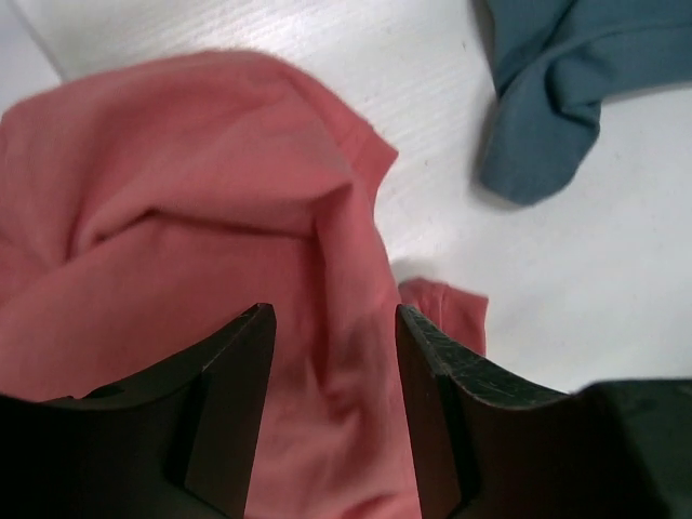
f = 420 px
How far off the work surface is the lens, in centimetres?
20.9 cm
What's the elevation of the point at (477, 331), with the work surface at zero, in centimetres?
3.7 cm
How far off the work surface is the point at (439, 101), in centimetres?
0.0 cm
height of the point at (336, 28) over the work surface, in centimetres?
0.0 cm
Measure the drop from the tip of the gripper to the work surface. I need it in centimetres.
7.1 cm
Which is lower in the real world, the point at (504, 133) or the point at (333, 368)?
the point at (504, 133)
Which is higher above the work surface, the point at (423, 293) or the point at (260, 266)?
the point at (260, 266)
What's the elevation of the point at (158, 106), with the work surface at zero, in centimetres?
3.5 cm
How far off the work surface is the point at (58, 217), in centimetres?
4.4 cm
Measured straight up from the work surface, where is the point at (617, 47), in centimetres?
2.7 cm
